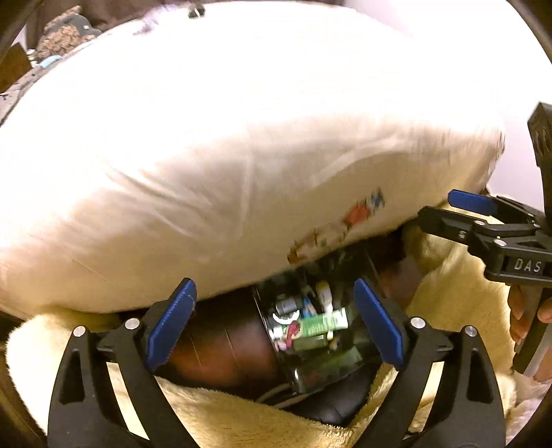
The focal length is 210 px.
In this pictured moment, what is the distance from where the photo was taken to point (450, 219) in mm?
105

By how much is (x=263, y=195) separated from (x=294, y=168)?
0.025 meters

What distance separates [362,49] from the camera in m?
0.134

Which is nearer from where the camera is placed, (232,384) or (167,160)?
(167,160)

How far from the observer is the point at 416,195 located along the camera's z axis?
9.35 inches

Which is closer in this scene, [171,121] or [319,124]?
[171,121]

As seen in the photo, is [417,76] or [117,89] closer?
[117,89]

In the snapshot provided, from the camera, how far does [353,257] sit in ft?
1.118

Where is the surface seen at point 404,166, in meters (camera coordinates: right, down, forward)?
(0.118, -0.051, 0.166)

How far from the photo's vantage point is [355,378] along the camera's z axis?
0.238 metres

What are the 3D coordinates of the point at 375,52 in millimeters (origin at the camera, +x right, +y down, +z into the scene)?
(95, -162, 137)

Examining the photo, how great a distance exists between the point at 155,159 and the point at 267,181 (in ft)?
0.213

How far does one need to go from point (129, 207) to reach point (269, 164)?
83 millimetres

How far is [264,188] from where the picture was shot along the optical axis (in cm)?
12.6

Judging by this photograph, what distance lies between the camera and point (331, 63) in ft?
0.363

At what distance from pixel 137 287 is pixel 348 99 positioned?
222mm

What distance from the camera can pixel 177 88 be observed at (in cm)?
8.8

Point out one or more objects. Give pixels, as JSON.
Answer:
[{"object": "black bin", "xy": [331, 372]}, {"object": "green tube", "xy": [323, 324]}]
